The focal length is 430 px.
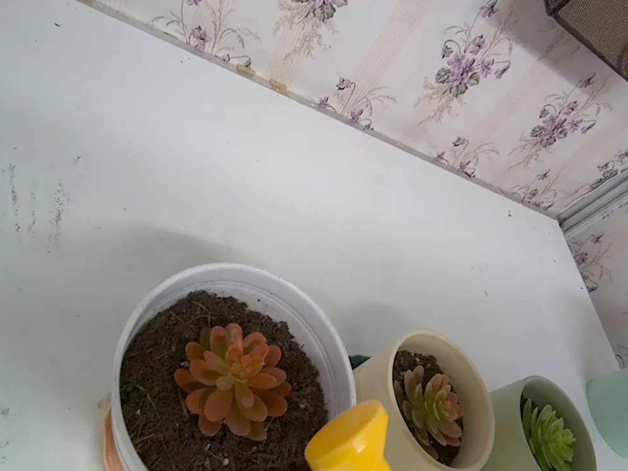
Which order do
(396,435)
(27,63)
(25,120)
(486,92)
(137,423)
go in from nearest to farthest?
(137,423) → (396,435) → (25,120) → (27,63) → (486,92)

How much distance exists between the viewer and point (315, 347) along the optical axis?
10.74 inches

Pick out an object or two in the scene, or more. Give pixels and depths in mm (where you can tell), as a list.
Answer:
- cream pot (440,341): 344 mm
- green pot (503,449)
- white pot (138,320): 217 mm

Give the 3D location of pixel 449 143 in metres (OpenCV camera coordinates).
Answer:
(0.227, -0.139, 0.745)

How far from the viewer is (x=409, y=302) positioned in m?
0.502

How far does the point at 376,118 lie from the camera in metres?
0.690

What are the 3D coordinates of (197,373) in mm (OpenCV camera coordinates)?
(-60, 68, 221)

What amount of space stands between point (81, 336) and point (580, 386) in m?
0.630

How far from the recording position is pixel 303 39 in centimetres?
59.0

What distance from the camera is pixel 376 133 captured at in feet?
2.332

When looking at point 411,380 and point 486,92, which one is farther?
point 486,92

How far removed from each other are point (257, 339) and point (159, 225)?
185 millimetres

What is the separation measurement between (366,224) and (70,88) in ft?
1.083

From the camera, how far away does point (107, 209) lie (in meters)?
0.370

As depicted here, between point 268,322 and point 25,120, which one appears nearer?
point 268,322

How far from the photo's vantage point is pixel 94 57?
455 millimetres

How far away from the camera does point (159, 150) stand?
43.3 cm

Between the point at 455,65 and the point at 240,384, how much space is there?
0.566 metres
